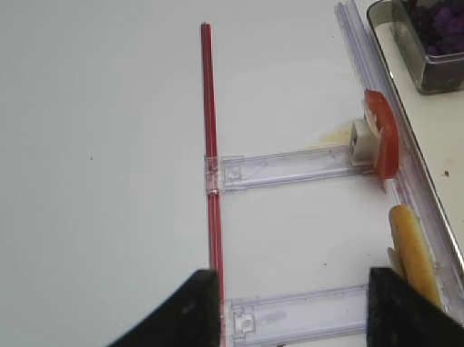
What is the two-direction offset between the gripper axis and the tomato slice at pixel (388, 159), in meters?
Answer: 0.080 m to the right and 0.034 m down
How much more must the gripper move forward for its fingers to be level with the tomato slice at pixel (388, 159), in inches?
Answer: 9.7 in
